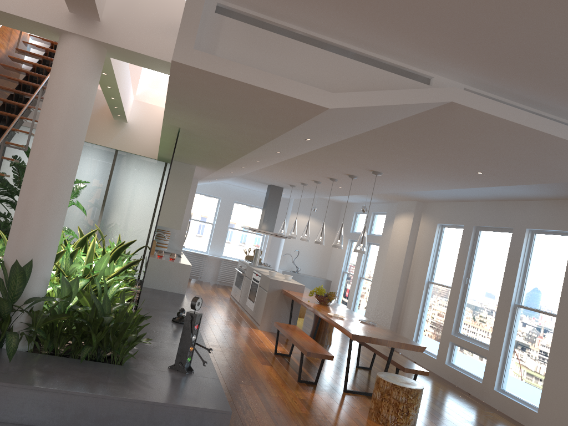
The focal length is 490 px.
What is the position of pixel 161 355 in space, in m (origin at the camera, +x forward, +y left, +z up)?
(3.96, 0.99, -1.15)

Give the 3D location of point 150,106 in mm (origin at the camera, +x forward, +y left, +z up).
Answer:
(7683, 2084, 1668)

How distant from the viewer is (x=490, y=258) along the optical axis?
23.2 ft

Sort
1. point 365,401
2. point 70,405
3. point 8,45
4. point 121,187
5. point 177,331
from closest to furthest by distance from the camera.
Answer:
point 70,405, point 177,331, point 365,401, point 8,45, point 121,187

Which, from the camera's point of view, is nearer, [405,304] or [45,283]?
[45,283]

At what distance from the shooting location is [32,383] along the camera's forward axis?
2847 millimetres

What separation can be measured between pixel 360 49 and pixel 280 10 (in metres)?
0.55

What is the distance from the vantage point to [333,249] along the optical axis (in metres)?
12.7

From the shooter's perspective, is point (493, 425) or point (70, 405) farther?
point (493, 425)

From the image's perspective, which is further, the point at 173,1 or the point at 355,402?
the point at 355,402

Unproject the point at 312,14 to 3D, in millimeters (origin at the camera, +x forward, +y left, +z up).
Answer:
(2618, -149, 1058)

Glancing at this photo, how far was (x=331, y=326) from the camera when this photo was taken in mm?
7883

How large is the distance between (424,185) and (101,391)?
14.5 feet

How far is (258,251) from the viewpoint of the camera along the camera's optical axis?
9.71m

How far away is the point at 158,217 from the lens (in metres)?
4.34

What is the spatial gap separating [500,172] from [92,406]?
3784mm

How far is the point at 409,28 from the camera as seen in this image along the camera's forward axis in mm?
2529

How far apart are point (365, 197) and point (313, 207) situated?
6.31 ft

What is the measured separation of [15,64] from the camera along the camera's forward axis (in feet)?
22.6

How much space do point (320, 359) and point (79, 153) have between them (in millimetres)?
4455

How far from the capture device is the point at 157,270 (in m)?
7.18

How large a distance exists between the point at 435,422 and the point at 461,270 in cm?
296

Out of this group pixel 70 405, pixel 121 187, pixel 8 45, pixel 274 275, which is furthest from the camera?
pixel 274 275
